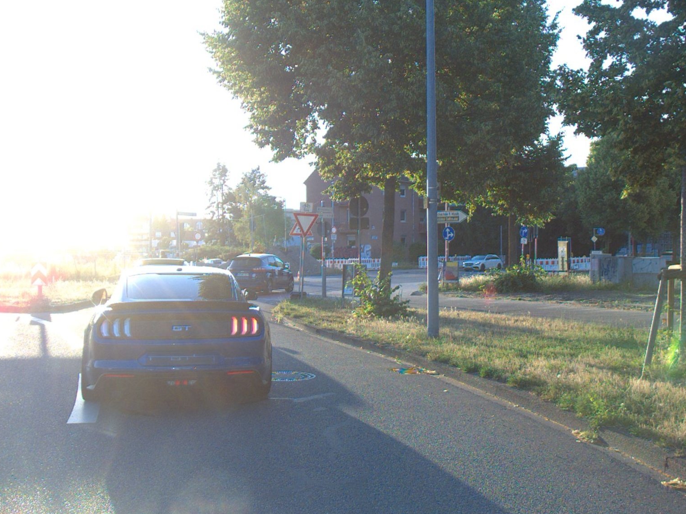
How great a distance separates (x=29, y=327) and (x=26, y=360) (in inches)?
218

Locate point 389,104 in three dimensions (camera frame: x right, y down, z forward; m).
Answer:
(0.90, -2.81, 14.02)

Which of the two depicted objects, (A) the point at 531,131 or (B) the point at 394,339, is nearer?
(B) the point at 394,339

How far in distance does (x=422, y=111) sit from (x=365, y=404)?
7917 mm

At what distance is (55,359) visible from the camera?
1094cm

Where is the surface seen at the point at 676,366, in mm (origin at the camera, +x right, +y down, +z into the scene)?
(3911, 1218, 8492)

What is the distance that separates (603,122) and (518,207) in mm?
18835

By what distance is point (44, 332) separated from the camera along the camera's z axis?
48.8 feet

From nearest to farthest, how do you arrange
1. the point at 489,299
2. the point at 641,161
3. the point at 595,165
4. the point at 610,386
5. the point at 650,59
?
the point at 610,386 < the point at 650,59 < the point at 641,161 < the point at 489,299 < the point at 595,165

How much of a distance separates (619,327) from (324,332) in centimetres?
558

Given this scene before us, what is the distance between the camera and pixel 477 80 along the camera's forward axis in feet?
50.7

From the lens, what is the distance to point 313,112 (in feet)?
57.9

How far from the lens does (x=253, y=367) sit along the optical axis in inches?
276

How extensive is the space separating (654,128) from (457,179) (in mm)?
7550

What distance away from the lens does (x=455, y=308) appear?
20.2 meters

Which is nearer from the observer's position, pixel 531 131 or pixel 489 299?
pixel 531 131

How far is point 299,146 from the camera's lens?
1931 cm

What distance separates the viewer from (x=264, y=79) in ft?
52.2

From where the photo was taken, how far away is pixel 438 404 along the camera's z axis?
7.54m

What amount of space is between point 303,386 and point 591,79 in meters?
5.49

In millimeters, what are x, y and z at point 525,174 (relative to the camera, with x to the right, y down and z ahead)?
(6588, -2842, 26180)

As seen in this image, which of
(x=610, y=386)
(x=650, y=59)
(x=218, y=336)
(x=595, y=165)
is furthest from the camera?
(x=595, y=165)
